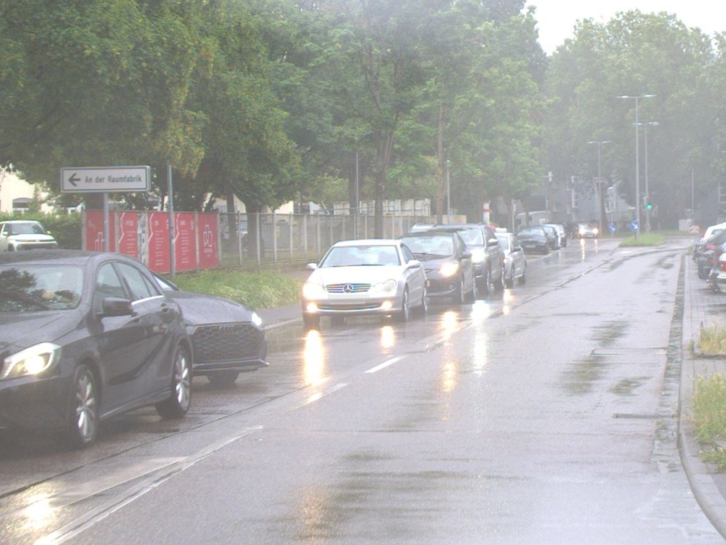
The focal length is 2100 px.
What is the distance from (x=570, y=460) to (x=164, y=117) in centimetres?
2277

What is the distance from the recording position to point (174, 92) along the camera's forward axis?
3642cm

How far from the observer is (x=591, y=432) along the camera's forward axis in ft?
54.0

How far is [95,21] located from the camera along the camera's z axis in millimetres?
33800

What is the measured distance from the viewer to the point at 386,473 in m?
13.6

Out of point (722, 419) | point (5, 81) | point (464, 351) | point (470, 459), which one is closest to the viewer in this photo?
point (470, 459)

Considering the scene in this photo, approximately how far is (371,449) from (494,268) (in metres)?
33.3

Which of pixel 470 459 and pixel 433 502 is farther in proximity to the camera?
pixel 470 459

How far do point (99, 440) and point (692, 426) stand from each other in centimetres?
440

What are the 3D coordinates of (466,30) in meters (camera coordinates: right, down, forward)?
(2.73, -6.33, 55.15)

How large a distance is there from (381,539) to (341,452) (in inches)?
160

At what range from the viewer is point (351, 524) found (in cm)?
1123

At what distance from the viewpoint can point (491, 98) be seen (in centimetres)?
6796

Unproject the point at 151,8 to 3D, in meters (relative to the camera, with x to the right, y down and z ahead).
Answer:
(-3.49, -4.32, 34.52)

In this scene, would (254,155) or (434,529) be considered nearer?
(434,529)

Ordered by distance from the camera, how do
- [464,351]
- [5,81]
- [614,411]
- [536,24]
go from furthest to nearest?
[536,24], [5,81], [464,351], [614,411]

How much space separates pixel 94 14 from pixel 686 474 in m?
22.0

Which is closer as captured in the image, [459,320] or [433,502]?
[433,502]

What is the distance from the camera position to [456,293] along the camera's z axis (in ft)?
137

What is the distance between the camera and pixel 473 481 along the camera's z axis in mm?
13191

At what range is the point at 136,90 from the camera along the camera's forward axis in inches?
1435

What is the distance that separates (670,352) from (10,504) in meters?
13.9

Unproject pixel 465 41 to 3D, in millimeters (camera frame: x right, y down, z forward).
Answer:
(2800, -6216, 56949)
